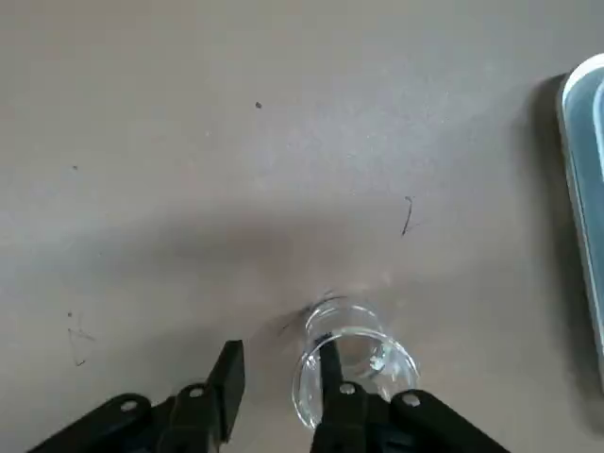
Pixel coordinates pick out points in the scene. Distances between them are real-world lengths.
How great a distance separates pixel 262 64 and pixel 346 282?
122 mm

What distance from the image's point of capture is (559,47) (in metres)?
0.18

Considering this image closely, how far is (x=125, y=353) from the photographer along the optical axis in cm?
20.3

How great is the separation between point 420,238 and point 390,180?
0.04 m

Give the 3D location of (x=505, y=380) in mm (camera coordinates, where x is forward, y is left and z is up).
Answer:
(202, -113, -85)

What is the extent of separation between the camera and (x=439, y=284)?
7.78 inches

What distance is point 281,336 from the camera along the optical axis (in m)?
0.20

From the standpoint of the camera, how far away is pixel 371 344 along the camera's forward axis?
20.1 cm

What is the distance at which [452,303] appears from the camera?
7.81 inches

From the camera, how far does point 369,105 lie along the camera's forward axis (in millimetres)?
188

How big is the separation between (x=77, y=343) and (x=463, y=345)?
0.21m

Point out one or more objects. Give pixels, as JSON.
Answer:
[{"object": "clear measuring cup", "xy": [357, 364]}]

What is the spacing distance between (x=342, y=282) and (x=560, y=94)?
138 millimetres

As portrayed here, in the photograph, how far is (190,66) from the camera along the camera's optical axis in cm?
18.6

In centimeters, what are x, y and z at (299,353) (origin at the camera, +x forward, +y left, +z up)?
(20.3, 0.2, -7.0)
